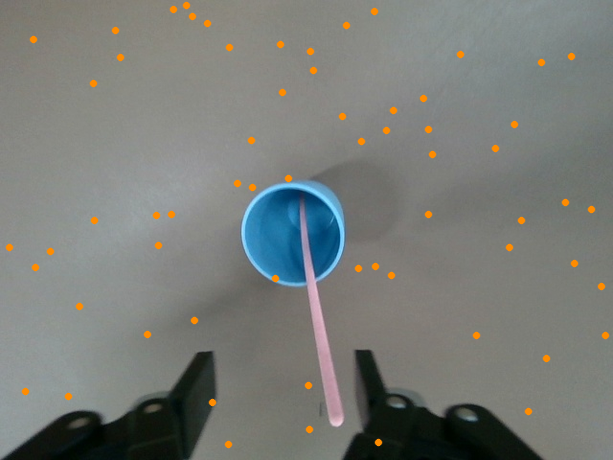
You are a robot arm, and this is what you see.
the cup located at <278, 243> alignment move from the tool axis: Left by 0.016 m, up by 0.027 m
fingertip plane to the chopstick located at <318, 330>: 0.053 m
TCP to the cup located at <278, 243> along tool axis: 0.184 m
